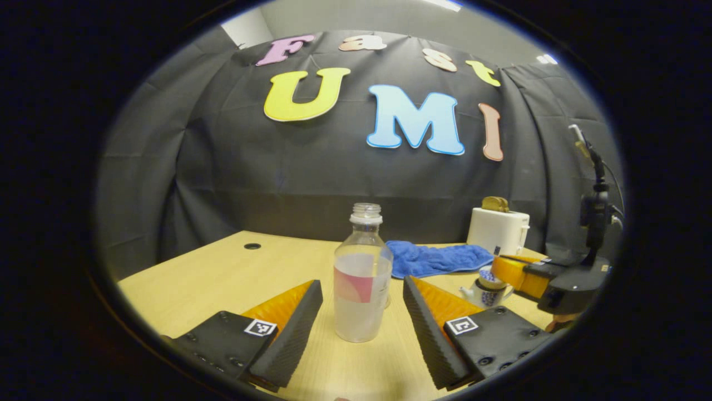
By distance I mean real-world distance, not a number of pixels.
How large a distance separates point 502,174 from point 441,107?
16.70 inches

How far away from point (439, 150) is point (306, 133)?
47.8cm

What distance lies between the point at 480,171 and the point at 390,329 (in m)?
0.69

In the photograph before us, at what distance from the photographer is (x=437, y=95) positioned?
1.839 ft

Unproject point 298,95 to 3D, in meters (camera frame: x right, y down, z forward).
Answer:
(-0.230, -0.477, 0.550)

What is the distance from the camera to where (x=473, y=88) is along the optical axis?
1.850ft

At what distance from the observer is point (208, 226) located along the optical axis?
0.58 meters

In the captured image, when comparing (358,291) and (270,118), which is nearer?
(358,291)

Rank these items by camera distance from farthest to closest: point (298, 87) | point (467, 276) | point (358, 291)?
point (298, 87) > point (467, 276) > point (358, 291)

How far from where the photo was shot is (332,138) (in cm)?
56.5

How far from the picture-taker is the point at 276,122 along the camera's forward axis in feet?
1.82

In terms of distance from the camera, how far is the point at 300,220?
0.60 meters

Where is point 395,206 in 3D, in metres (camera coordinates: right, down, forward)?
(0.127, 0.012, 0.588)

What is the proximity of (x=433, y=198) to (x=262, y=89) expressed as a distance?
0.87 m

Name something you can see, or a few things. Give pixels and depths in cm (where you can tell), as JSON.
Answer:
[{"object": "uncapped water bottle", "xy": [362, 278]}, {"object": "worktop", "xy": [222, 278], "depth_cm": 28.2}, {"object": "teapot", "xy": [488, 283], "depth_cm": 18.1}]

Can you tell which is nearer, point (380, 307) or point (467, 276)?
point (380, 307)

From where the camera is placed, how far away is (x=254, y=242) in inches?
21.63

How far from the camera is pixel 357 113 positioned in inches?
22.07
